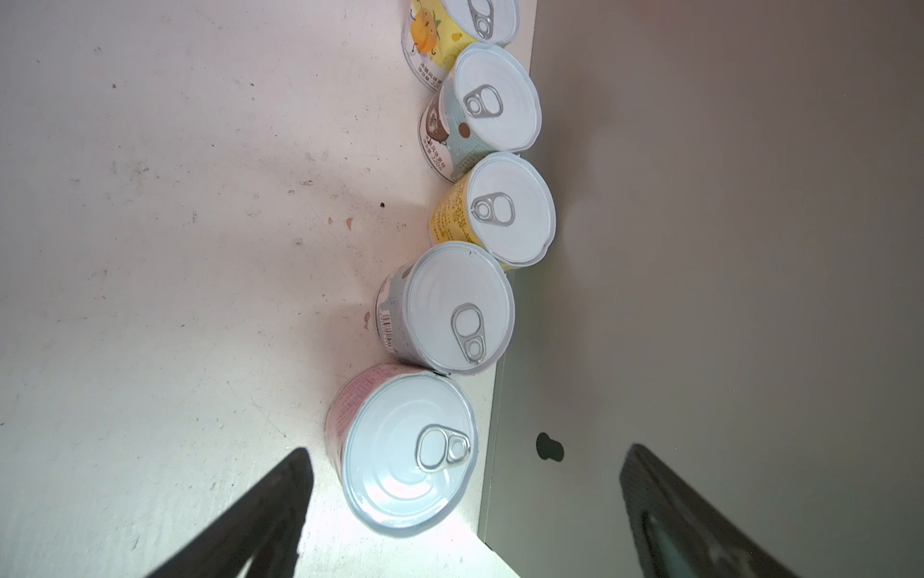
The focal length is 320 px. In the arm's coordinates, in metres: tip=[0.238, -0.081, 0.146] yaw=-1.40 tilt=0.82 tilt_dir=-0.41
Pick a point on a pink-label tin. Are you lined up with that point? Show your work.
Pink-label tin: at (404, 451)
Going straight down, the gripper lands at: (381, 420)
Offset right in the picture ≈ 0.013 m
Offset up in the picture ≈ -0.014 m
Picture right, in the arm's axes = (cos(yaw), sin(yaw)) = (cos(-1.40), sin(-1.40)) = (0.170, -0.985)
Picture up, in the arm's axes = (-sin(yaw), cos(yaw)) = (0.985, 0.170)
Move = offset right × picture right + offset up × picture up = 0.013 × (0.170, -0.985) + (-0.014) × (0.985, 0.170) = (-0.012, -0.015) m
Target = tip + move = (0.238, -0.081) + (-0.012, -0.015) = (0.226, -0.096) m
Distance to move = √((-0.012)² + (-0.015)²) = 0.019 m
Lined up (within 0.02 m)? 0.019 < 0.02, so yes
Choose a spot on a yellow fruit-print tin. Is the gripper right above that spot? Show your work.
Yellow fruit-print tin: at (475, 19)
Going straight down, the gripper lands at: (381, 420)
Offset right in the picture ≈ 0.055 m
Offset up in the picture ≈ 0.247 m
Picture right, in the arm's axes = (cos(yaw), sin(yaw)) = (cos(-1.40), sin(-1.40)) = (0.170, -0.985)
Picture up, in the arm's axes = (-sin(yaw), cos(yaw)) = (0.985, 0.170)
Move = offset right × picture right + offset up × picture up = 0.055 × (0.170, -0.985) + 0.247 × (0.985, 0.170) = (0.253, -0.012) m
Target = tip + move = (0.238, -0.081) + (0.253, -0.012) = (0.491, -0.093) m
Distance to move = √(0.253² + (-0.012)²) = 0.253 m
Lined up (within 0.02 m)? 0.253 ≥ 0.02, so no
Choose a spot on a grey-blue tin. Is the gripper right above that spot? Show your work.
Grey-blue tin: at (453, 307)
Going straight down, the gripper lands at: (381, 420)
Offset right in the picture ≈ 0.040 m
Offset up in the picture ≈ 0.055 m
Picture right, in the arm's axes = (cos(yaw), sin(yaw)) = (cos(-1.40), sin(-1.40)) = (0.170, -0.985)
Picture up, in the arm's axes = (-sin(yaw), cos(yaw)) = (0.985, 0.170)
Move = offset right × picture right + offset up × picture up = 0.040 × (0.170, -0.985) + 0.055 × (0.985, 0.170) = (0.061, -0.030) m
Target = tip + move = (0.238, -0.081) + (0.061, -0.030) = (0.299, -0.111) m
Distance to move = √(0.061² + (-0.030)²) = 0.068 m
Lined up (within 0.02 m)? 0.068 ≥ 0.02, so no
